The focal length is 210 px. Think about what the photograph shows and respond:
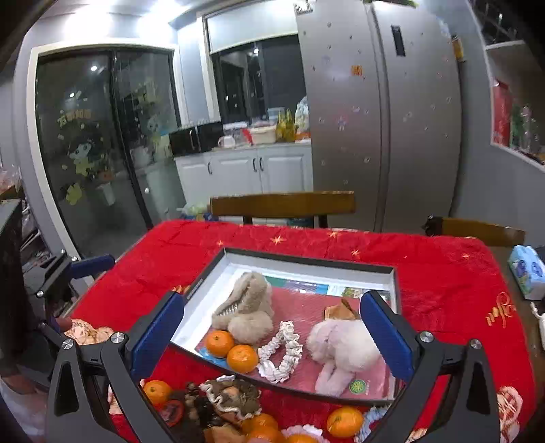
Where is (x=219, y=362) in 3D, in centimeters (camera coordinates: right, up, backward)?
(-6.7, -16.8, -22.6)

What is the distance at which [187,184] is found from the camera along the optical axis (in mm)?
1929

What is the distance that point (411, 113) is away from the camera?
2.522 ft

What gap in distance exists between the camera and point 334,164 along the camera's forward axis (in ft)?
3.52

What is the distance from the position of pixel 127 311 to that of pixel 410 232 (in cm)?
140.1

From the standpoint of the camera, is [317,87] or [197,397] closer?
[197,397]

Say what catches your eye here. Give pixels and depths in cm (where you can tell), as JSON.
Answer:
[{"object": "white scrunchie", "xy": [280, 352]}, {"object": "tissue pack", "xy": [525, 269]}, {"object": "pink plush toy", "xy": [344, 350], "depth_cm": 16.8}, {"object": "shallow black box", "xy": [307, 260], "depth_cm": 34.3}, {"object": "brown scrunchie", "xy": [232, 395], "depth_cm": 15.6}]

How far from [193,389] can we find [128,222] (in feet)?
5.95

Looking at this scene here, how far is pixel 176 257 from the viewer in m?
0.45

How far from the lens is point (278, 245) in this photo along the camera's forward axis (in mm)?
446

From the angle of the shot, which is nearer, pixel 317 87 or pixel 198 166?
pixel 317 87

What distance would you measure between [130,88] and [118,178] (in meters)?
0.84

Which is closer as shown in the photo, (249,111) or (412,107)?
(412,107)

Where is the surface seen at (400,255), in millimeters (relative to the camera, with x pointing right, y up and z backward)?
(256, -49, -359)

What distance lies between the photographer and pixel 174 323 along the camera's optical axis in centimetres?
9.2

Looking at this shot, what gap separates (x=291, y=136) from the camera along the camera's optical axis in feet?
4.97

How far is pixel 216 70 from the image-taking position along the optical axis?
5.460 ft

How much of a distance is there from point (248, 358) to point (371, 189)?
3.647 feet
